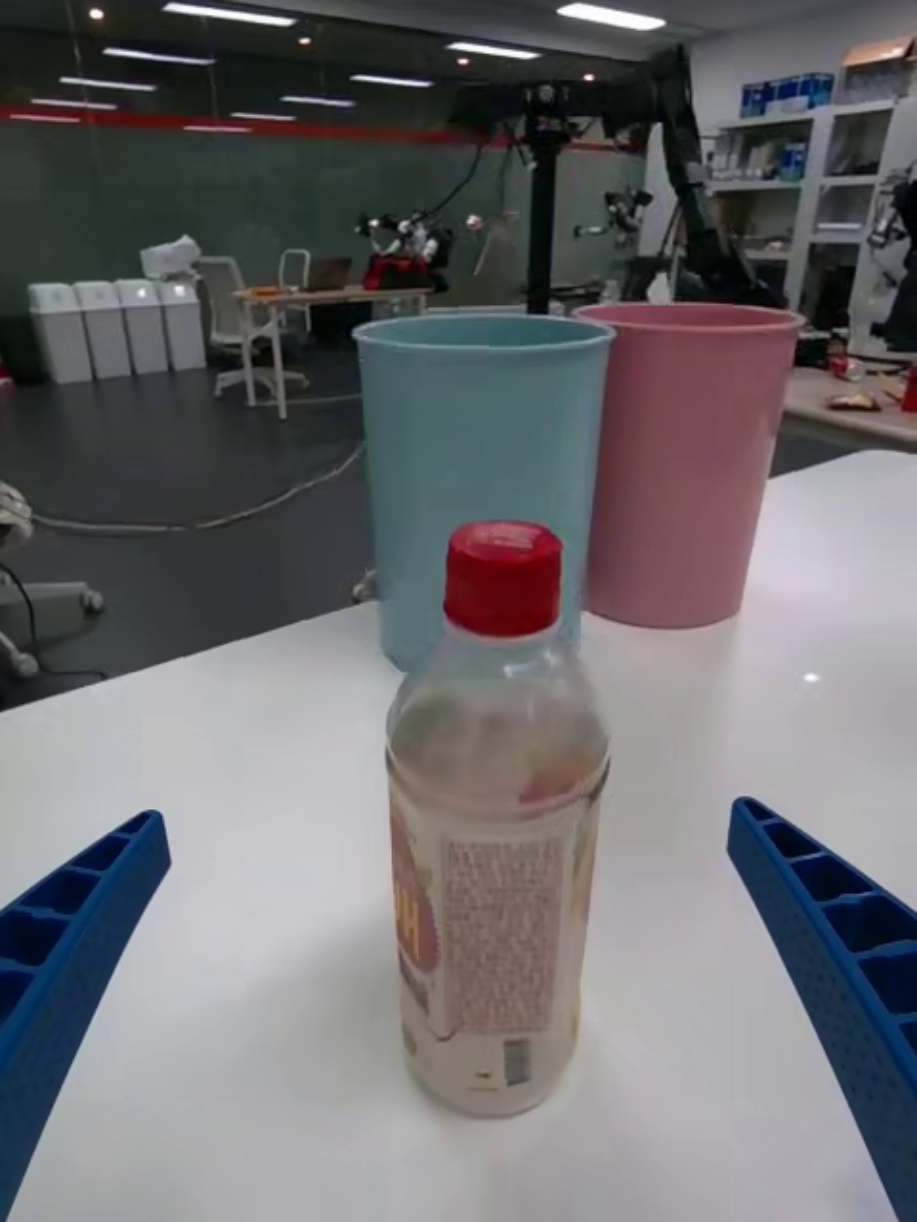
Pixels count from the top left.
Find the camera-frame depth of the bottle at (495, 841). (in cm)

approximately 20.5 centimetres

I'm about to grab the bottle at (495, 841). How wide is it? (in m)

approximately 0.062 metres

